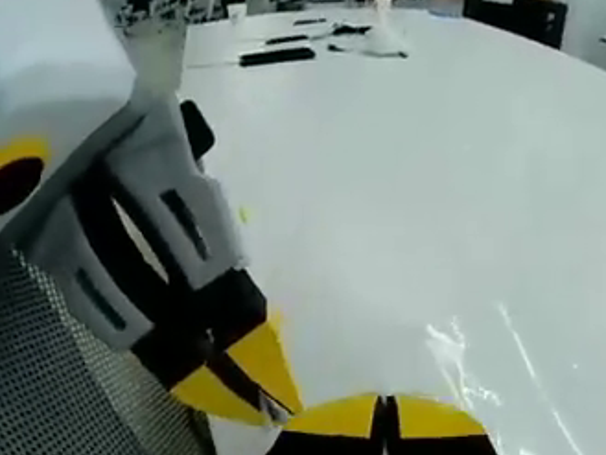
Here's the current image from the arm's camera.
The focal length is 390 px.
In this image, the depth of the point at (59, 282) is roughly 126 millimeters.
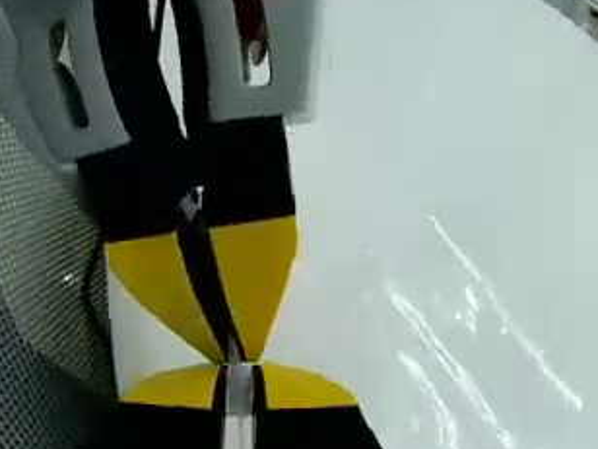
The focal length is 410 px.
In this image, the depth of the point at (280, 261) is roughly 101 millimeters.
